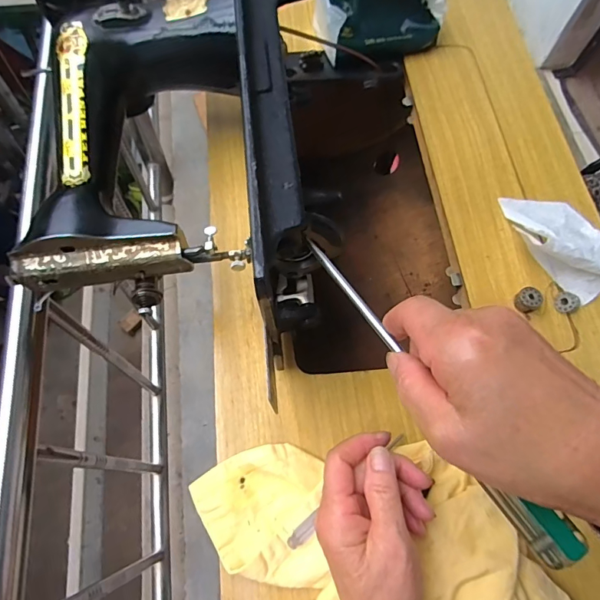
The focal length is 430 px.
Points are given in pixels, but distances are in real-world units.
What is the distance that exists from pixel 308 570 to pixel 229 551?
0.062 metres

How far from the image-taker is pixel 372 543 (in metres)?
0.262

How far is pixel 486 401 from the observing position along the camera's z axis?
0.591ft

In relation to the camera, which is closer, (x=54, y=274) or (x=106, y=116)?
(x=54, y=274)

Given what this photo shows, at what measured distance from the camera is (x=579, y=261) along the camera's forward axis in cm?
41.9

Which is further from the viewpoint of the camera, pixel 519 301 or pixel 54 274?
pixel 519 301

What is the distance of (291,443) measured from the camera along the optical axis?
36.8 cm

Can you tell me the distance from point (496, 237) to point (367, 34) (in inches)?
12.14

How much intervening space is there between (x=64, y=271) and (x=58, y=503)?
1.934 ft

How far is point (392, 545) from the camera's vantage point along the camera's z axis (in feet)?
0.850

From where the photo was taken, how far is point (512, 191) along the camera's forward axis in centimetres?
49.4

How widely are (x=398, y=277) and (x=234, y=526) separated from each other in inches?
16.89

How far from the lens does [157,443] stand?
0.830 meters

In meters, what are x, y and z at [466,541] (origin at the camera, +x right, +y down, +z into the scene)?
(0.122, 0.177, 0.314)

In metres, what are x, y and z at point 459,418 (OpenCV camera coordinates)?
(0.071, 0.053, 0.192)

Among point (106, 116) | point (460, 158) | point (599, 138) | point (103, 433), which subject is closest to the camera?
point (106, 116)

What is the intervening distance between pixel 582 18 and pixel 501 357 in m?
1.686

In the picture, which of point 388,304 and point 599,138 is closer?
point 388,304

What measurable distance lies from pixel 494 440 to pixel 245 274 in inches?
11.46

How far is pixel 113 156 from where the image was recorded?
0.386 meters

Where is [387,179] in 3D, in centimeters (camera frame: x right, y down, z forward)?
(14.1, -19.3, 70.1)

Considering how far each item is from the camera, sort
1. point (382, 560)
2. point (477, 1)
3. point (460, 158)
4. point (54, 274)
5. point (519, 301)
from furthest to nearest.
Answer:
point (477, 1), point (460, 158), point (519, 301), point (54, 274), point (382, 560)

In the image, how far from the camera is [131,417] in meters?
0.959
